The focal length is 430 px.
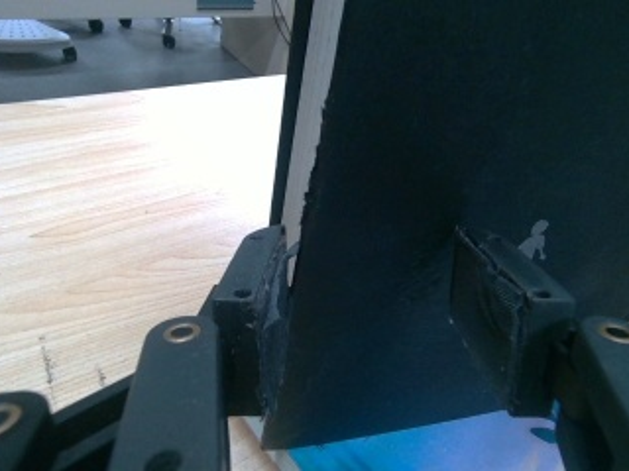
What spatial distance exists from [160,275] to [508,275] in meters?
0.234

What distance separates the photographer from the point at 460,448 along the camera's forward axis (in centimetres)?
18.7

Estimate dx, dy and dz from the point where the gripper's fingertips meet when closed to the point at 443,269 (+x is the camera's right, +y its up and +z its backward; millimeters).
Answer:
(22, -2, -2)

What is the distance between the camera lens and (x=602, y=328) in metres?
0.063

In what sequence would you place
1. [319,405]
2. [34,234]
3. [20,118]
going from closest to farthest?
[319,405] → [34,234] → [20,118]

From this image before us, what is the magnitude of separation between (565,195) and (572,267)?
2.03 inches

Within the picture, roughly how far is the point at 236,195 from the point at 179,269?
0.088 meters

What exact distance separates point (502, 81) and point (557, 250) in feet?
0.248

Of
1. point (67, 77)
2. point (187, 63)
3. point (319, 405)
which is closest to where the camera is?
point (319, 405)

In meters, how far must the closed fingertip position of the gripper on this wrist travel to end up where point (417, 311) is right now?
0.027

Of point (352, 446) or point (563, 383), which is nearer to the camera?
point (563, 383)

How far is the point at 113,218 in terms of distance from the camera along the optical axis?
0.982 ft

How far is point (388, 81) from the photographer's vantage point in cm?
7.4

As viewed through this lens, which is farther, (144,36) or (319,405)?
(144,36)

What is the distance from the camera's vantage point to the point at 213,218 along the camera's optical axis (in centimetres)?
31.6

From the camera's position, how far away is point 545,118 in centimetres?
9.0

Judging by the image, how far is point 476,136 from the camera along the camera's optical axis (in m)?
0.087

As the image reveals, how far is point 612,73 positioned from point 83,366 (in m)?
0.245

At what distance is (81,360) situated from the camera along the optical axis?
0.725ft

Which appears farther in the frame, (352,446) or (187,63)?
(187,63)

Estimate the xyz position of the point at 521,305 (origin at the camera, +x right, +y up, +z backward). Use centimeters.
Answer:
(3.5, -1.2, -7.1)

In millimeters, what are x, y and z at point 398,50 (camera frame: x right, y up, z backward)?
(14, 31, -72)

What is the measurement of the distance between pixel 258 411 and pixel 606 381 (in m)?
0.054

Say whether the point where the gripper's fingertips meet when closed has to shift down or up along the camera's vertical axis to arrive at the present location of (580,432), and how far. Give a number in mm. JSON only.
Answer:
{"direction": "down", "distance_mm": 23}

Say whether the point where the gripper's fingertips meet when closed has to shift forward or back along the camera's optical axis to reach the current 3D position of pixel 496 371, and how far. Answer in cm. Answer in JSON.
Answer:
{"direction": "back", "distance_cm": 3.4}

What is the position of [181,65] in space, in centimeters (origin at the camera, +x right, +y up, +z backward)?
(-57.3, 73.7, -185.9)

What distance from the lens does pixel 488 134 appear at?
0.088 m
